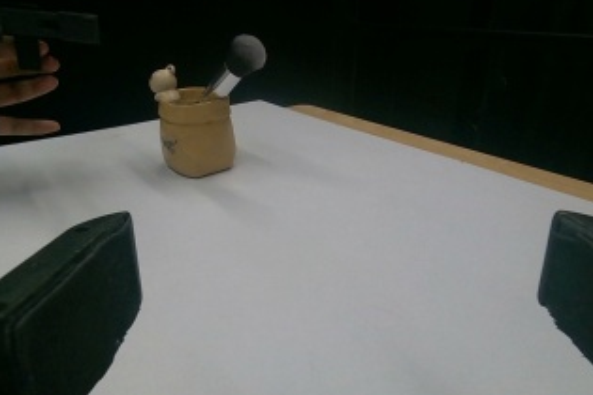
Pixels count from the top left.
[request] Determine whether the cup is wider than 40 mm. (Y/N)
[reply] Y
